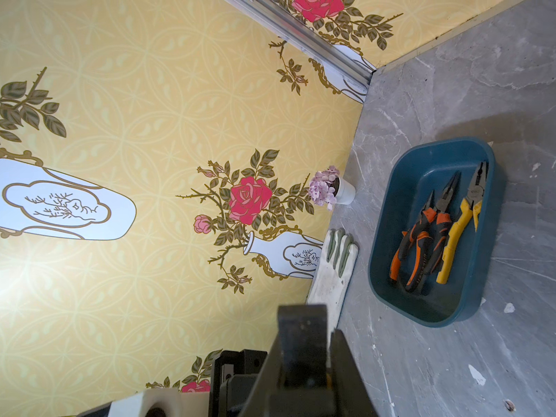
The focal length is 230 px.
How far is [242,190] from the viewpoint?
25.25 inches

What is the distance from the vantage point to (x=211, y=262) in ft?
2.11

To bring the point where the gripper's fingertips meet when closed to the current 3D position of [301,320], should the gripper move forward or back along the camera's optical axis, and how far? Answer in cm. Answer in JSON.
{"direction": "back", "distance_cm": 2.8}

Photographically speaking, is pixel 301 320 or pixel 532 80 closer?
pixel 301 320

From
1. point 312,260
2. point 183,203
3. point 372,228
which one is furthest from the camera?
point 312,260

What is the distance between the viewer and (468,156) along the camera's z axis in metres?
0.32

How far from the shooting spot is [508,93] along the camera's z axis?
1.010 feet

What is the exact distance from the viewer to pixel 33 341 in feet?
1.82

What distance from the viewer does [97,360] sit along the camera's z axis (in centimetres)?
59.2

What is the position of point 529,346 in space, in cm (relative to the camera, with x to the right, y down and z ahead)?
(27.9, 14.3, 22.7)

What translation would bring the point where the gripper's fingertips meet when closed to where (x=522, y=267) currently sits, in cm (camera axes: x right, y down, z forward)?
(28.1, 1.5, 15.4)

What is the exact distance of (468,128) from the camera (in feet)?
1.16

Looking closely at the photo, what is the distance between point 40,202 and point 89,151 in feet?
0.42

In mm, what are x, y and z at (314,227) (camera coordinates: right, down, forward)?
(118, 54, 713)

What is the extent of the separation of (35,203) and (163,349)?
404 mm

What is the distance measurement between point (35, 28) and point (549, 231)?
0.85m

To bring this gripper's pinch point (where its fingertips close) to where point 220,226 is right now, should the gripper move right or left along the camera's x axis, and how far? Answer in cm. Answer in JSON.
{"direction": "left", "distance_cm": 15.9}

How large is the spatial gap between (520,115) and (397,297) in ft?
0.98

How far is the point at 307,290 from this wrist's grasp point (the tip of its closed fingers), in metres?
0.67

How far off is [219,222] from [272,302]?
278 mm

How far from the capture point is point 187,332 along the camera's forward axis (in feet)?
2.13

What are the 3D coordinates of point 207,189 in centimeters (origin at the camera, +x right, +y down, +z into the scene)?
(-17.1, -4.3, 61.6)

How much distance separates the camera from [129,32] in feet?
1.72

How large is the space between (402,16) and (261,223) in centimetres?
55.2

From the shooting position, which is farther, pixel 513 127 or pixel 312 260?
pixel 312 260

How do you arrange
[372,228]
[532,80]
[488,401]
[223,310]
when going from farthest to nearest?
[223,310]
[372,228]
[532,80]
[488,401]
